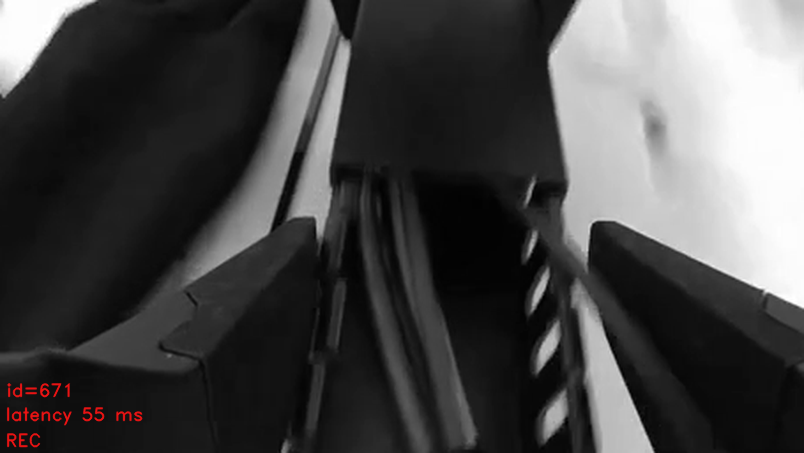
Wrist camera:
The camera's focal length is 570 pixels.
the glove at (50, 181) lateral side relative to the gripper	left
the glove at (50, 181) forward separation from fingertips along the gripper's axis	1.7 inches
